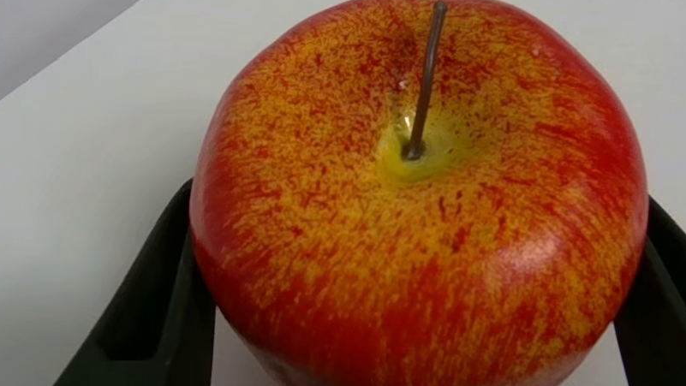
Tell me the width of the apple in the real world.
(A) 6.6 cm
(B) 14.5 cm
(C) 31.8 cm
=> A
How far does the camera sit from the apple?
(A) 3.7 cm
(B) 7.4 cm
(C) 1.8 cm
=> B
